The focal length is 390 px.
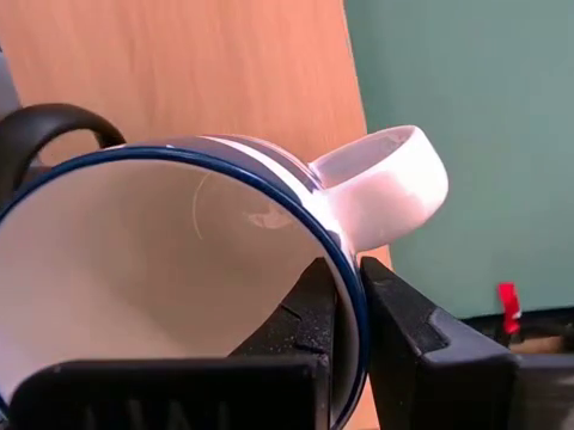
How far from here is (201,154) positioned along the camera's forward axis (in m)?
0.088

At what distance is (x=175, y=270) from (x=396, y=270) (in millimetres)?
269

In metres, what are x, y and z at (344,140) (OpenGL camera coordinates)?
(0.031, 0.040, -0.205)

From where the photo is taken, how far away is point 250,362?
3.5 cm

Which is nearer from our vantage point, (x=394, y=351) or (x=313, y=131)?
(x=394, y=351)

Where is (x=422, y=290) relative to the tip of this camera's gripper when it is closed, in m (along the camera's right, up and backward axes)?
(0.112, -0.055, -0.257)

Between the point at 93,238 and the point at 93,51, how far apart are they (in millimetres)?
151

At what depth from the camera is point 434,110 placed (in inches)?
12.69

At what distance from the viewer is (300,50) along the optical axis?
19.9cm

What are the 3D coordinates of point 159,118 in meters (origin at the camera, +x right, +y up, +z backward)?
(-0.071, 0.054, -0.225)

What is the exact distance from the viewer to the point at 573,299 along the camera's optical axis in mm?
329

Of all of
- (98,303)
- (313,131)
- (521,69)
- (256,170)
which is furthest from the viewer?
(521,69)

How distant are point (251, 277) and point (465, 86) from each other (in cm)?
26.5

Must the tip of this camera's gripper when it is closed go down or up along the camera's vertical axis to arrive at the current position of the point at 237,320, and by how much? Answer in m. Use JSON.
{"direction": "down", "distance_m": 0.020}

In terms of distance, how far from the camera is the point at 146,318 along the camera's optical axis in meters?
0.136

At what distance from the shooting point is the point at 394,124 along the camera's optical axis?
0.334m

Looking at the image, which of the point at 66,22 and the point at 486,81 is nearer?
the point at 66,22

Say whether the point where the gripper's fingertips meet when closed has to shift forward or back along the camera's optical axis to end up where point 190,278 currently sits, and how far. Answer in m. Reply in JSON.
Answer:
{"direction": "forward", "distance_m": 0.038}

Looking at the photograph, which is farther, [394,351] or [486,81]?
[486,81]

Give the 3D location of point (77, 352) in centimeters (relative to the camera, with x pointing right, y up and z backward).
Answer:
(-6.3, -4.2, -12.2)

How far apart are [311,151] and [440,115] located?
17.0 centimetres

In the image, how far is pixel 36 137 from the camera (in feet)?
0.540

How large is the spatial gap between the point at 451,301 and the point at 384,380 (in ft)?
1.051

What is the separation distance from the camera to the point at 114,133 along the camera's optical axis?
18.9cm

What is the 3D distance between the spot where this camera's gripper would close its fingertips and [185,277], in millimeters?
67

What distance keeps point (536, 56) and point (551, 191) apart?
4.41 inches

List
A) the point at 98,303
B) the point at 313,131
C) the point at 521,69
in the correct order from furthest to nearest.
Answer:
the point at 521,69 → the point at 313,131 → the point at 98,303
